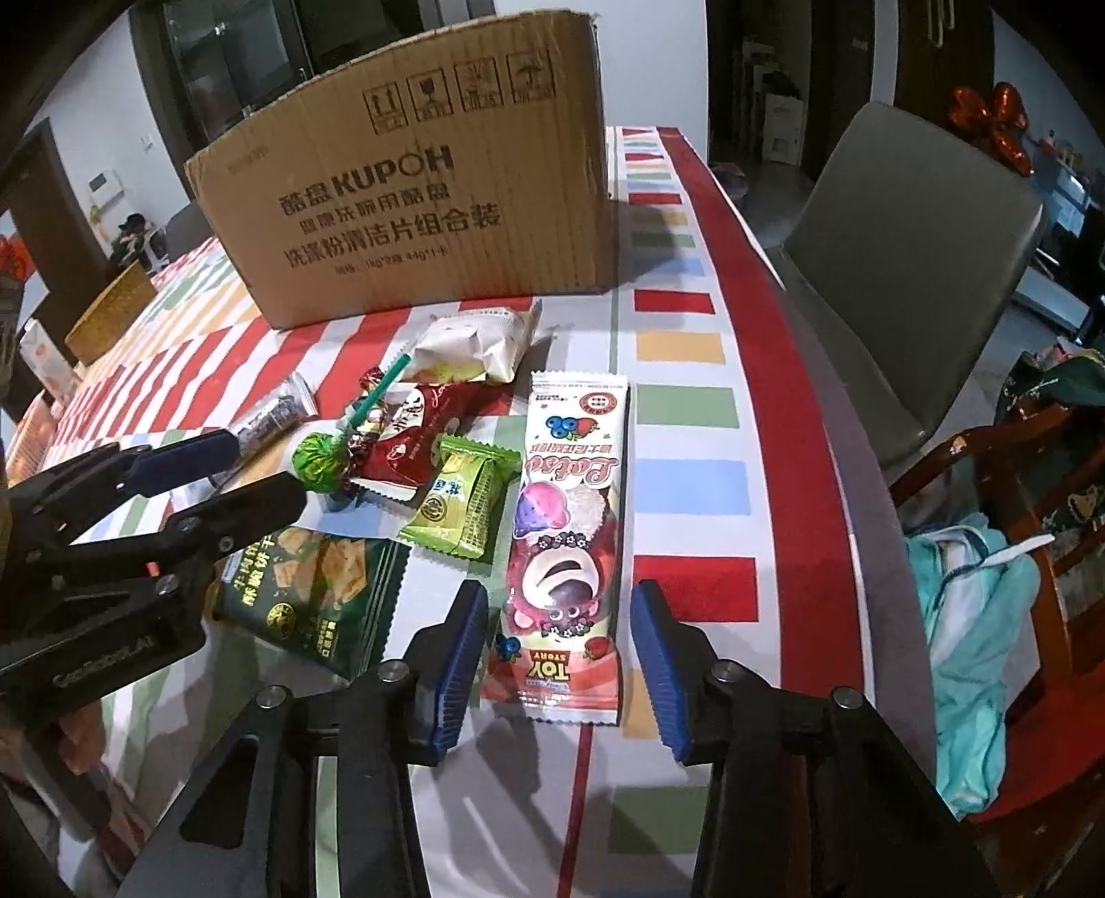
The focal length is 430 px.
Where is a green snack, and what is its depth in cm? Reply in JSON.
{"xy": [450, 522], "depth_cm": 13.6}
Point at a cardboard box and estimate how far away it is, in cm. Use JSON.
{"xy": [439, 166], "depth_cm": 14.7}
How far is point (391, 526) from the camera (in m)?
0.151
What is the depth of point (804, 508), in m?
0.134
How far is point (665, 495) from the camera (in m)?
0.144
